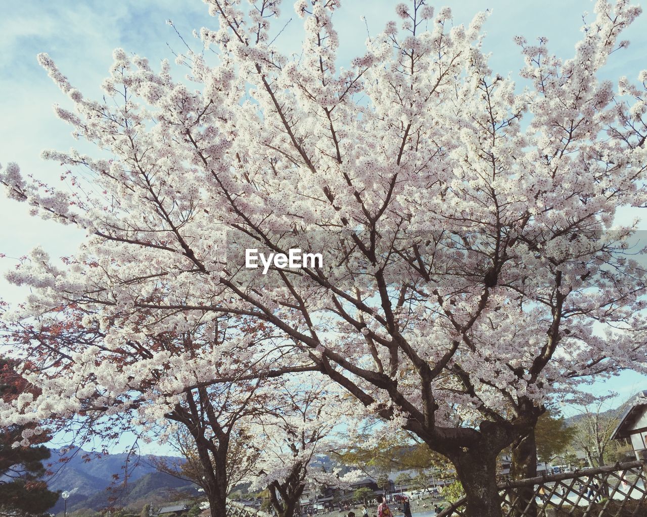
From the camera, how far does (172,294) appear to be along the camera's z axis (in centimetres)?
612

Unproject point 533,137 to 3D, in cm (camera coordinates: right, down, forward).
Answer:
(304, -175, 605)

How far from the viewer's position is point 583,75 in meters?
5.08

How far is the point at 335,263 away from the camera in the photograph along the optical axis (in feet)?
21.7

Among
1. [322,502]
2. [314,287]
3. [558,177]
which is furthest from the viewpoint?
[322,502]

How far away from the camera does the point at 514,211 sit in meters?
5.03

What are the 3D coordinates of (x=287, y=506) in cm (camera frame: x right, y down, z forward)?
(-95, 663, 1115)

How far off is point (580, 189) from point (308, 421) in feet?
32.3

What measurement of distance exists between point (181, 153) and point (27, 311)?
2642 mm

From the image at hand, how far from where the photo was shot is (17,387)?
11242 mm

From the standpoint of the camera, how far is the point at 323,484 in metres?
17.3

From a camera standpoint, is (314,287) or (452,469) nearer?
(314,287)

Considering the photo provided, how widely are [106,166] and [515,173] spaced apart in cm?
513

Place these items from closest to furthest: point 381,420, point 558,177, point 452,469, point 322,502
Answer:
point 558,177 < point 381,420 < point 452,469 < point 322,502

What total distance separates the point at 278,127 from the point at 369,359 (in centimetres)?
712

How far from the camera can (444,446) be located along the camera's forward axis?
6.79 meters

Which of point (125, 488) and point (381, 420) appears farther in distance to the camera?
point (381, 420)

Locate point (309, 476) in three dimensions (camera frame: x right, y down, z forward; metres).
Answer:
(-0.51, 7.67, 14.69)

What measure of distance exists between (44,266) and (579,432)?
39735 millimetres

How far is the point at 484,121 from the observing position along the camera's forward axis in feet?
18.1

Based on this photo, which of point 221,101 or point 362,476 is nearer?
point 221,101

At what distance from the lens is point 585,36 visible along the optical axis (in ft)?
16.7

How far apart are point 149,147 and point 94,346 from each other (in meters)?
3.74
